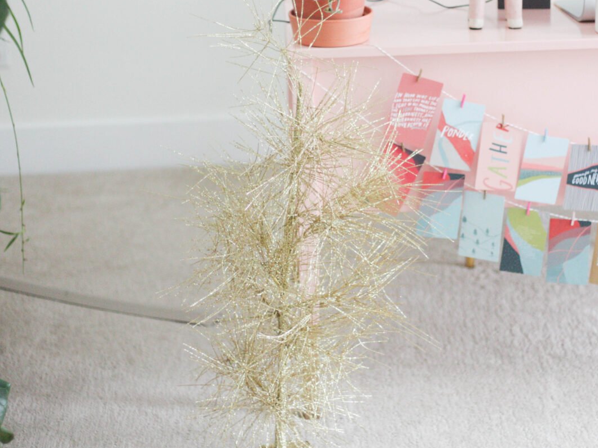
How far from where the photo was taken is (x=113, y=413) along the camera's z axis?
2.02 m

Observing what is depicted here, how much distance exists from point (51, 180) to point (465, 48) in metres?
1.70

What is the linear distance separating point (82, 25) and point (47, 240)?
2.28 feet

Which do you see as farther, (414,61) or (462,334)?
(462,334)

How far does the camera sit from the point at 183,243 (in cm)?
272

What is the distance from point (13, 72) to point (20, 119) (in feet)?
0.47

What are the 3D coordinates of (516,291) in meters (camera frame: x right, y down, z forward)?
(0.49, 0.15, 2.41)

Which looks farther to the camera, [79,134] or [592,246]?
[79,134]

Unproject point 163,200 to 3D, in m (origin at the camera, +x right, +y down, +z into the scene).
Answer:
(-0.37, -0.06, 2.99)

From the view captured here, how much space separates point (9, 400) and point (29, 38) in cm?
140

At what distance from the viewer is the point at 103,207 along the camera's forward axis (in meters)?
2.98

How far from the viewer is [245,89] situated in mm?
3129

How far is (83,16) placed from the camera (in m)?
3.09

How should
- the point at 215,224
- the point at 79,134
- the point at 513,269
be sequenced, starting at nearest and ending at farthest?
the point at 215,224, the point at 513,269, the point at 79,134

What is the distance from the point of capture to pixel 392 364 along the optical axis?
2.14 m

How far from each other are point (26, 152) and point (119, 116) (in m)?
0.29

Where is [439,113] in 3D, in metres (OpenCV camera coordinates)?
(0.25, -0.19, 1.88)

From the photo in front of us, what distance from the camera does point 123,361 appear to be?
2195 millimetres

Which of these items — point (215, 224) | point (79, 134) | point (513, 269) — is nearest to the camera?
point (215, 224)

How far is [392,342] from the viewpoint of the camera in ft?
7.29

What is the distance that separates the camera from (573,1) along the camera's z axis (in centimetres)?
204

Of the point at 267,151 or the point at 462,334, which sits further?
the point at 462,334

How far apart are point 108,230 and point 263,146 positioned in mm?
495
